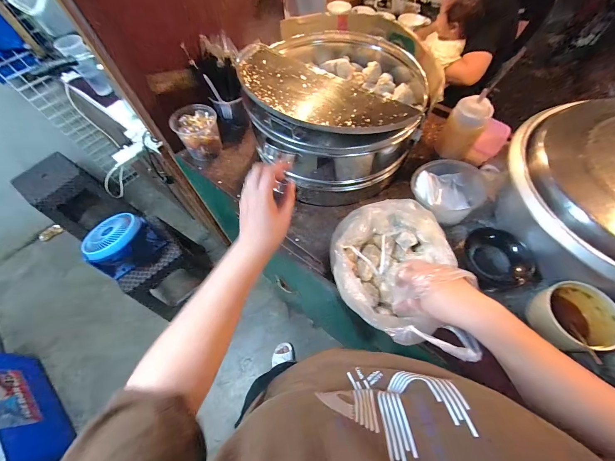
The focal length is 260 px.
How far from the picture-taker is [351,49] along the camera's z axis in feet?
2.446

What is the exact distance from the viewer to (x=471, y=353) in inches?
12.40

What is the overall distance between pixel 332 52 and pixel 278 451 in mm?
894

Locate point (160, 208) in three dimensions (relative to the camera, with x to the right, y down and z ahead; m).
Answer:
(-1.024, -0.152, 1.835)

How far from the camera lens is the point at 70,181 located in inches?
56.88

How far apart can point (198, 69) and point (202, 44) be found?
0.194 feet

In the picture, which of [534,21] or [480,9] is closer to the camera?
[480,9]

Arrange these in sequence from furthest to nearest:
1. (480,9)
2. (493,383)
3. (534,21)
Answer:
(534,21)
(480,9)
(493,383)

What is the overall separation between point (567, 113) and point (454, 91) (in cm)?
98.1

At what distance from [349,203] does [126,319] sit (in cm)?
158.1

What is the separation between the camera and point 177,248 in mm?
1180

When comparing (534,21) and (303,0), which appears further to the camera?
(534,21)

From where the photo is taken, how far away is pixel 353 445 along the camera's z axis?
196mm

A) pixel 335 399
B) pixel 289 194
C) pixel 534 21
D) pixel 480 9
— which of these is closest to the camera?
pixel 335 399

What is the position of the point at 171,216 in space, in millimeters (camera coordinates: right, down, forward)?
(-932, -95, 1804)

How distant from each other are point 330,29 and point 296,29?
0.285 ft

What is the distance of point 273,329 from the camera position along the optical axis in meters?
1.425

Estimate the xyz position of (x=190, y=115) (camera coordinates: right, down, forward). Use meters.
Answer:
(-0.315, -0.310, 0.708)

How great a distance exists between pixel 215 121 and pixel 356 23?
0.443 m

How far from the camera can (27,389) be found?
1215 mm

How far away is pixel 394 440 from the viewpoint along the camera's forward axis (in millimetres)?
210

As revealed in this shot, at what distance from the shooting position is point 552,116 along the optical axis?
0.493 m
